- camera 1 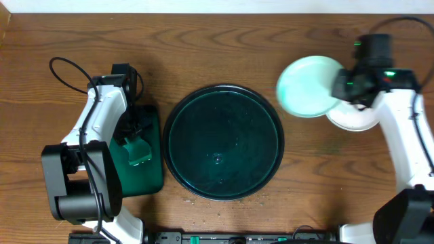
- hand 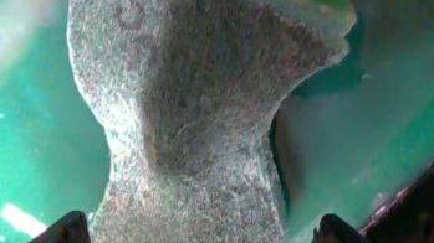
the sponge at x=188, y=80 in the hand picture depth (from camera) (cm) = 10.1
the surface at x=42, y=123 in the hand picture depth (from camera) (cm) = 15.0
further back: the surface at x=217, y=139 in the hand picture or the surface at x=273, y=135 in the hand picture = surface at x=273, y=135 in the hand picture
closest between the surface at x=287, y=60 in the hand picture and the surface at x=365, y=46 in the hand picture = surface at x=287, y=60 in the hand picture
